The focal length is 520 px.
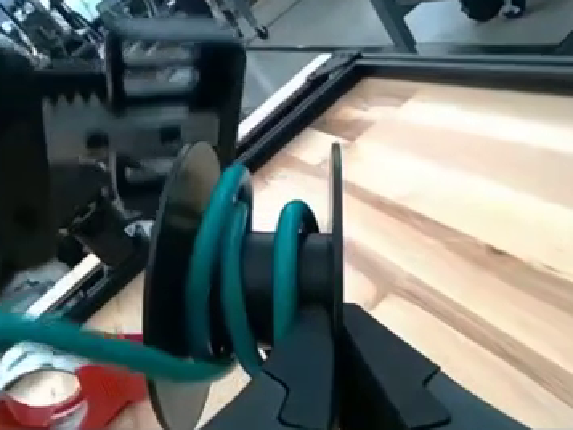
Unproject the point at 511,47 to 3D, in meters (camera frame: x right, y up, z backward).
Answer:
(0.938, 0.699, -2.194)

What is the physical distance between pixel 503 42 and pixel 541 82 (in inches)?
82.06

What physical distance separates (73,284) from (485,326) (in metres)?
0.55

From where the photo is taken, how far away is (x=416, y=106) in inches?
20.78

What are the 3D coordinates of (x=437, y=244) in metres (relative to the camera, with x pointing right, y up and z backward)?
(0.105, -0.021, -0.360)

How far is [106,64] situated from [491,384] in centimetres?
23.0

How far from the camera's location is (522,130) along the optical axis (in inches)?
15.70

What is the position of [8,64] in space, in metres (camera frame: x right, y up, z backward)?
(-0.057, 0.031, -0.107)

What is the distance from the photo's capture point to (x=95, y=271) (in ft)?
2.15

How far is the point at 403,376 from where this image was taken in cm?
7.1

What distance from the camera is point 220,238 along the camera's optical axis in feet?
0.35

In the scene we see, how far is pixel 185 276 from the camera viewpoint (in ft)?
0.34

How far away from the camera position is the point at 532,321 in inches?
10.67

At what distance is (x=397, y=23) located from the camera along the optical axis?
2.06 meters

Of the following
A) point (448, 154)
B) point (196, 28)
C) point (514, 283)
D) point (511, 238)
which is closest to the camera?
point (196, 28)

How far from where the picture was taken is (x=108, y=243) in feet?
1.96

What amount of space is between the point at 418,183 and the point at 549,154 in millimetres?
102

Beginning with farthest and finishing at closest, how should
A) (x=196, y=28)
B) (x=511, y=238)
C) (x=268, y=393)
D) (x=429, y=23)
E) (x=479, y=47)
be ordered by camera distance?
1. (x=429, y=23)
2. (x=479, y=47)
3. (x=511, y=238)
4. (x=196, y=28)
5. (x=268, y=393)

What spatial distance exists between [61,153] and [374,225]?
315 mm

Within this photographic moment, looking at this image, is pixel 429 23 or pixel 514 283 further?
pixel 429 23

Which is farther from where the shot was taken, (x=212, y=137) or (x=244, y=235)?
(x=212, y=137)

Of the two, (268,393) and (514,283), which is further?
(514,283)

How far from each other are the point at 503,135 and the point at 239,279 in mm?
361
